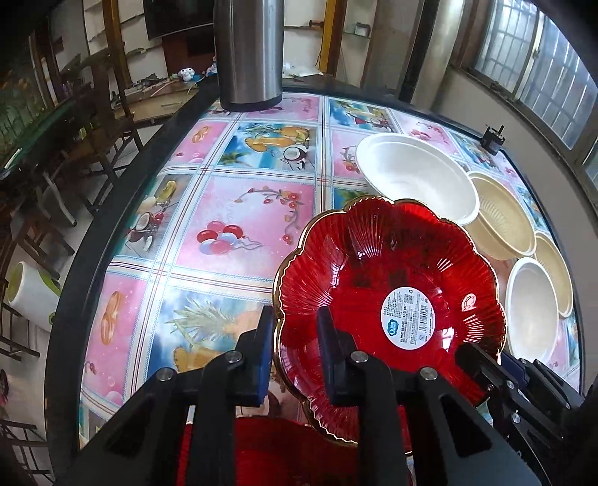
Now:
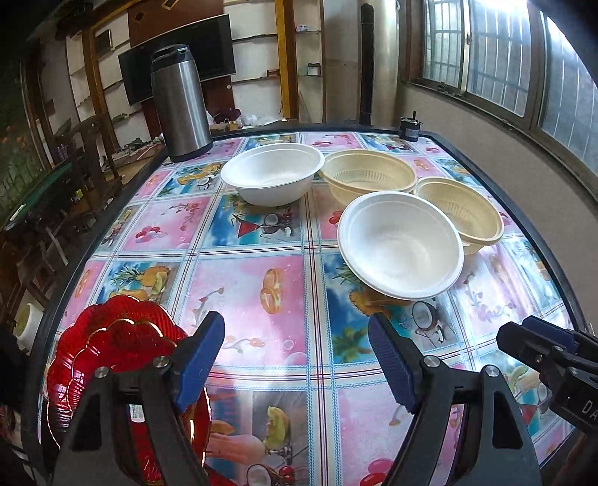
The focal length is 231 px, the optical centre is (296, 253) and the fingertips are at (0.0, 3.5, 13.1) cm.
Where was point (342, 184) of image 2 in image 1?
[487, 224]
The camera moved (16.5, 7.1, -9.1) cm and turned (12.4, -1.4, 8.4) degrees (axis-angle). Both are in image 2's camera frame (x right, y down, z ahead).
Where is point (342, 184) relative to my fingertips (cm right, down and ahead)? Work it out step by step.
Same point in image 1: (487, 224)
Lens distortion: too large to triangulate
Depth ~ 26.7 cm
Right of the camera ~ 5.5 cm
Down from the camera ~ -8.3 cm
Offset = (right, down, depth) - fingertips = (5.5, -8.3, 26.7) - (0.0, 3.5, 13.1) = (5.5, -11.8, 13.6) cm
Between the fingers? no
